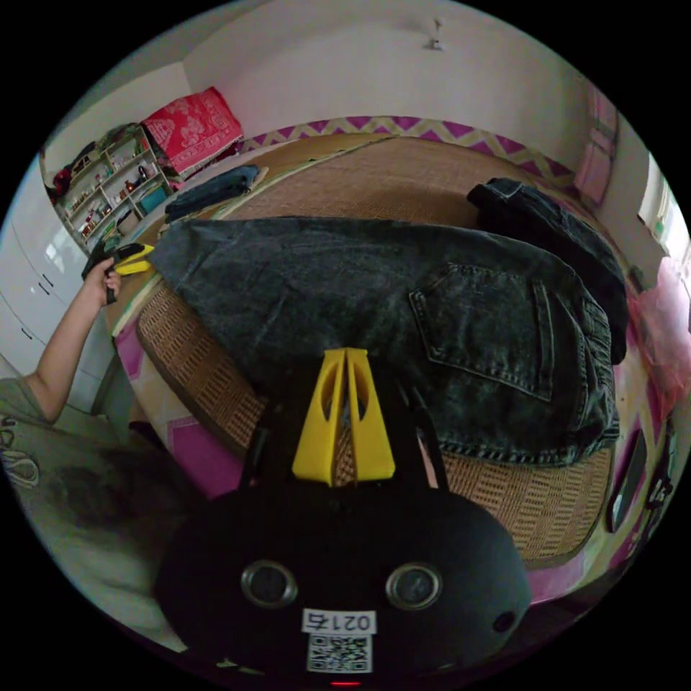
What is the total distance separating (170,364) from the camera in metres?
0.29

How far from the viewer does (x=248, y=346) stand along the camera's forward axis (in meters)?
0.26

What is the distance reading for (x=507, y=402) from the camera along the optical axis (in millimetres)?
183

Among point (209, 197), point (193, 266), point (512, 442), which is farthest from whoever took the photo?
point (209, 197)

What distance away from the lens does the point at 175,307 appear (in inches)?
13.95

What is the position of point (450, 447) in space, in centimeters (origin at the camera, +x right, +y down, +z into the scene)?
(11.4, 10.4, 18.4)

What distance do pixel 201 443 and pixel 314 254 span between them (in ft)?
1.18

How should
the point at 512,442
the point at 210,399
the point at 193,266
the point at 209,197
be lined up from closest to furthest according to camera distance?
the point at 512,442
the point at 210,399
the point at 193,266
the point at 209,197

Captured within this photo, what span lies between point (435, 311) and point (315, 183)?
25.08 inches

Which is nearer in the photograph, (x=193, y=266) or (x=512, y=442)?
(x=512, y=442)

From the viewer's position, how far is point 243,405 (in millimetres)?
249

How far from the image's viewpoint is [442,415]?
19.7 cm

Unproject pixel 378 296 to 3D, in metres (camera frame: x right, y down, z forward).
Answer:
(0.049, -0.072, 0.275)

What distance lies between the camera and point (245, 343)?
266 millimetres

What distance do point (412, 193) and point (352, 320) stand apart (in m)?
0.48

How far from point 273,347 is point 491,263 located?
36.1 cm

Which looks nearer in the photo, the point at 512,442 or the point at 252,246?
the point at 512,442

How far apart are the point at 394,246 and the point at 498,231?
0.24 meters

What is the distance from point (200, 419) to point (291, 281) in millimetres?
256

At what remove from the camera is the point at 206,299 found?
1.057 ft

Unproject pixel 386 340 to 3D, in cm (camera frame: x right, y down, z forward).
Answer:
(5.3, -1.0, 24.4)

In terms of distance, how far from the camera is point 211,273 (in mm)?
360

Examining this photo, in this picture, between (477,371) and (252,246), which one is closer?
(477,371)
